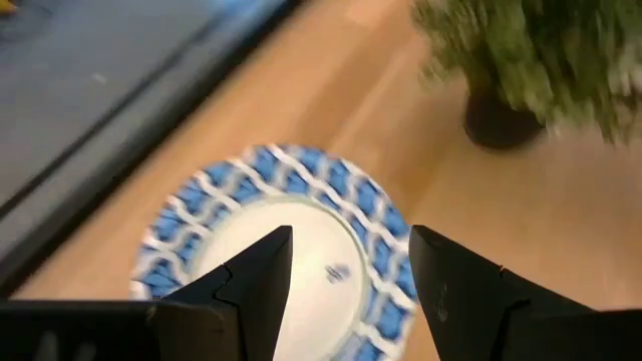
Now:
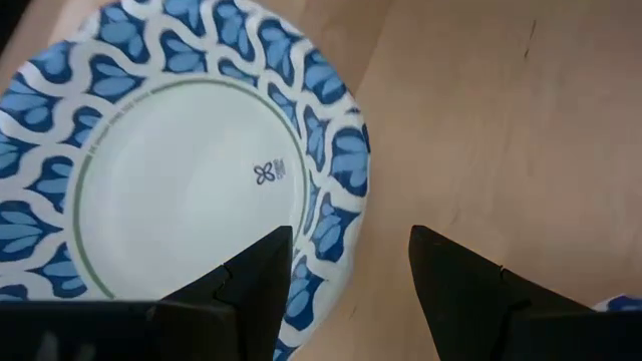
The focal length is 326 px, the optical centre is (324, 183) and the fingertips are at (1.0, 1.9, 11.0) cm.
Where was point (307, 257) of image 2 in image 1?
[371, 338]
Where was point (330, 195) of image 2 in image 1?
[395, 298]
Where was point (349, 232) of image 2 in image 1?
[406, 324]
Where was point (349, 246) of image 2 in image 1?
[405, 334]
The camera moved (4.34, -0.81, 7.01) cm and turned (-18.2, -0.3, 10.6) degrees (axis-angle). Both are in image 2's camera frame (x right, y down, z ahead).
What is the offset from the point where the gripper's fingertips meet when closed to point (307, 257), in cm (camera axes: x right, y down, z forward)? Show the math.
Match in image 1: (371, 338)
Lens distortion: small
With the camera's turn undone = (371, 338) rotated by (18.2, 0.3, -10.6) degrees = (385, 215)
Disparity in x = 385 - 307 = 78 px
Pixels from centre = 385 - 324 = 61 px
Depth = (focal length * move right - pixels from centre * move ahead) / disparity = (326 * 4.34 - 61 * 7.01) / 78 = (1414.84 - 427.61) / 78 = 987.23 / 78 = 12.7 cm
Right of the camera = (x - centre x) * depth / focal length = (307 - 324) * 12.7 / 326 = -0.7 cm
Down from the camera = (y - centre y) * depth / focal length = (257 - 183) * 12.7 / 326 = 2.9 cm
From the fingertips = (right, down, depth) - fingertips = (-0.7, 2.9, 12.7) - (1.0, 1.9, 11.0) = (-1.7, 1.0, 1.7) cm
Between the fingers? maybe
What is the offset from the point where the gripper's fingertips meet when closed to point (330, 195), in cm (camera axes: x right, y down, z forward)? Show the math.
Match in image 1: (395, 298)
Lens distortion: small
With the camera's turn undone = (395, 298) rotated by (18.2, 0.3, -10.6) degrees = (403, 176)
Disparity in x = 403 - 330 = 73 px
Pixels from centre = 403 - 324 = 79 px
Depth = (focal length * move right - pixels from centre * move ahead) / disparity = (326 * 4.34 - 79 * 7.01) / 73 = (1414.84 - 553.79) / 73 = 861.05 / 73 = 11.8 cm
Right of the camera = (x - centre x) * depth / focal length = (330 - 324) * 11.8 / 326 = 0.2 cm
Down from the camera = (y - centre y) * depth / focal length = (195 - 183) * 11.8 / 326 = 0.4 cm
From the fingertips = (right, down, depth) - fingertips = (0.2, 0.4, 11.8) - (1.0, 1.9, 11.0) = (-0.8, -1.5, 0.8) cm
Between the fingers? maybe
